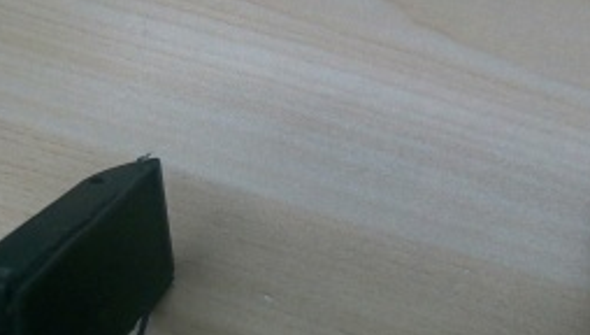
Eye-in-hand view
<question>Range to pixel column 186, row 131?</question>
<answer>The z-distance from the camera to pixel column 186, row 131 is 116 millimeters.</answer>
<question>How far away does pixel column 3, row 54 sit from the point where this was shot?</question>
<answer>The scene depth at pixel column 3, row 54 is 131 millimeters.</answer>
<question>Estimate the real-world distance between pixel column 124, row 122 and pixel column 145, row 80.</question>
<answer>From pixel column 124, row 122 to pixel column 145, row 80 it is 11 millimeters.</answer>
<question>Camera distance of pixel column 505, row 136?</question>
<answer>Pixel column 505, row 136 lies at roughly 106 millimeters from the camera.</answer>
